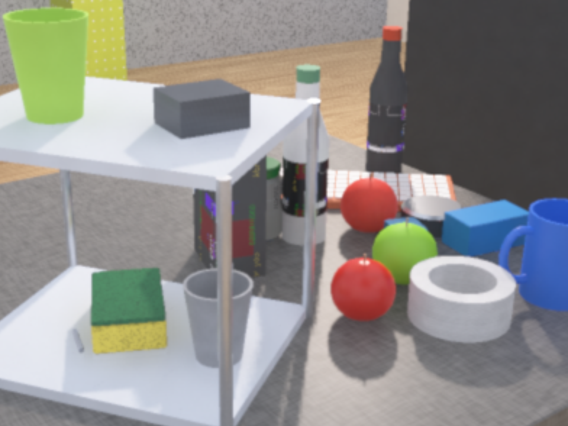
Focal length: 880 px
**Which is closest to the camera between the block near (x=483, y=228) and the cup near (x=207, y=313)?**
cup

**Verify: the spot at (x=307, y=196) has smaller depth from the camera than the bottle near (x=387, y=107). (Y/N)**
Y.

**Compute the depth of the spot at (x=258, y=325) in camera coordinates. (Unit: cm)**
94.3

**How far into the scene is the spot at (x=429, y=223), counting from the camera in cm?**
117.5

